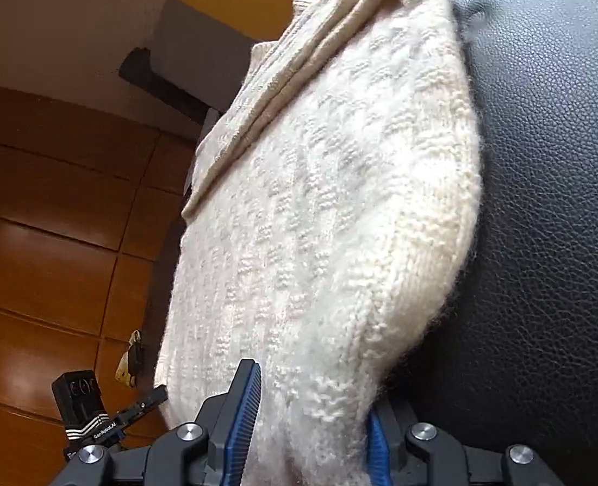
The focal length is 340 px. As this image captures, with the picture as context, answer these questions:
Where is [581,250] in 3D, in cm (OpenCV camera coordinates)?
(7.4, 0.0, 6.5)

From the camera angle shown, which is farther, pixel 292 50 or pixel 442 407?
pixel 292 50

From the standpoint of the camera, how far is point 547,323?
7.0cm

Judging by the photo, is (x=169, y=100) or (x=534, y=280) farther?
(x=169, y=100)

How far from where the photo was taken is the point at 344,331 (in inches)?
3.67

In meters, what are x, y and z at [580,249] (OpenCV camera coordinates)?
(0.074, -0.001, 0.066)

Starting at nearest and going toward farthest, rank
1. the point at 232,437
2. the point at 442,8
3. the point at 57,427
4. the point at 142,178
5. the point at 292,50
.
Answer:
the point at 232,437 < the point at 442,8 < the point at 292,50 < the point at 57,427 < the point at 142,178

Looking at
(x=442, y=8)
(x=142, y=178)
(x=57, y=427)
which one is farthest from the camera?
(x=142, y=178)

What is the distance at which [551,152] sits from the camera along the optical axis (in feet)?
0.262

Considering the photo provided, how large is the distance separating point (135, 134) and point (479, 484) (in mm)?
1909

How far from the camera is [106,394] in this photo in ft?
3.695

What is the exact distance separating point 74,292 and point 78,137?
807 millimetres

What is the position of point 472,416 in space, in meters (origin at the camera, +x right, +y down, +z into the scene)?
(0.052, 0.051, 0.081)

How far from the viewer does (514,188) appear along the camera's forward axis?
0.296 ft

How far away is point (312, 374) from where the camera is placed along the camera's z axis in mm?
98

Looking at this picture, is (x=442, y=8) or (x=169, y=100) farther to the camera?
(x=169, y=100)

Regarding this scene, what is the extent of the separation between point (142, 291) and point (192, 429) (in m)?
1.463

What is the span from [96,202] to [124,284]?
1.378 ft

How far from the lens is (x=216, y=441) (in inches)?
2.75

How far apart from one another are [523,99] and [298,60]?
18.2cm

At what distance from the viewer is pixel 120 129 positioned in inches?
61.29

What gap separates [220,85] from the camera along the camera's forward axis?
1.124 meters
